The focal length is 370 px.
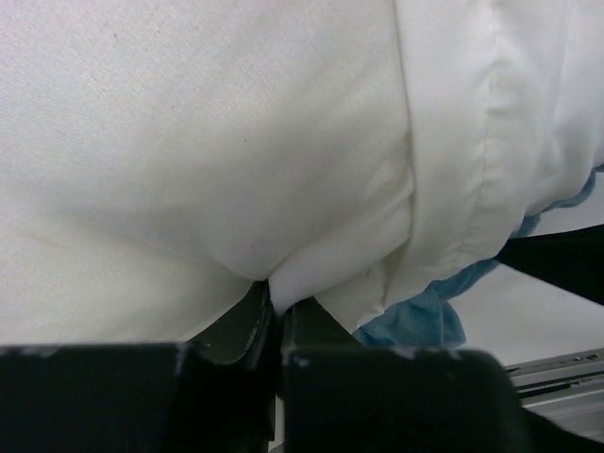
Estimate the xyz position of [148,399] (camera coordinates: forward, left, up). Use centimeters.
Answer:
(3.1, 1.3, -1.4)

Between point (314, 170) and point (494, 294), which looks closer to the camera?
point (314, 170)

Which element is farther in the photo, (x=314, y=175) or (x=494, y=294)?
(x=494, y=294)

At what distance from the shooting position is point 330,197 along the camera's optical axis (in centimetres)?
11.5

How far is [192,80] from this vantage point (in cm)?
10.3

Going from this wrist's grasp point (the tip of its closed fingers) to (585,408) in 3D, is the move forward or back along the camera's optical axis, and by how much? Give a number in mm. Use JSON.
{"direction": "forward", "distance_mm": 192}

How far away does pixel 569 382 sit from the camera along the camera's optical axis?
1.093 ft

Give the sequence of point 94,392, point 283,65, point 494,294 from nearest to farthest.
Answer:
point 94,392 < point 283,65 < point 494,294

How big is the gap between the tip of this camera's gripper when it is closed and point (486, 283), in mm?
220

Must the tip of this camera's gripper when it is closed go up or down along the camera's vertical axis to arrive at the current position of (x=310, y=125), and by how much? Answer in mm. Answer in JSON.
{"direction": "up", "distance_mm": 48}

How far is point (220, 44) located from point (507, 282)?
296mm

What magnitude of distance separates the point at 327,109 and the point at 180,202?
0.053m

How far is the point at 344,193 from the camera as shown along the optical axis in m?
0.115

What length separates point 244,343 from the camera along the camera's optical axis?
7.6cm

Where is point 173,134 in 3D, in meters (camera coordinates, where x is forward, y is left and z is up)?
(0.108, 0.037, 0.028)

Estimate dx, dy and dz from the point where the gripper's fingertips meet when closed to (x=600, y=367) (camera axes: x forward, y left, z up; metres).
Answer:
(0.187, -0.281, -0.108)

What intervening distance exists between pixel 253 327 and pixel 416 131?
0.072 meters

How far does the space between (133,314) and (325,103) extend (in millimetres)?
99

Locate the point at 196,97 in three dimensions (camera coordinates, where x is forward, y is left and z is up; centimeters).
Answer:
(10.5, 2.9, 3.8)

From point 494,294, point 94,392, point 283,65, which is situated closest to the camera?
point 94,392

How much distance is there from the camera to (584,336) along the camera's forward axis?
328mm

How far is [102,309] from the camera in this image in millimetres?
132

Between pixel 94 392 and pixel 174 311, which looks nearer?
pixel 94 392

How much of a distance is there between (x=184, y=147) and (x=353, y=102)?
2.01 inches

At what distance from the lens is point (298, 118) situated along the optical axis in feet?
0.349

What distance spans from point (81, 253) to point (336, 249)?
0.287ft

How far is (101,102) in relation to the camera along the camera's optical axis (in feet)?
0.345
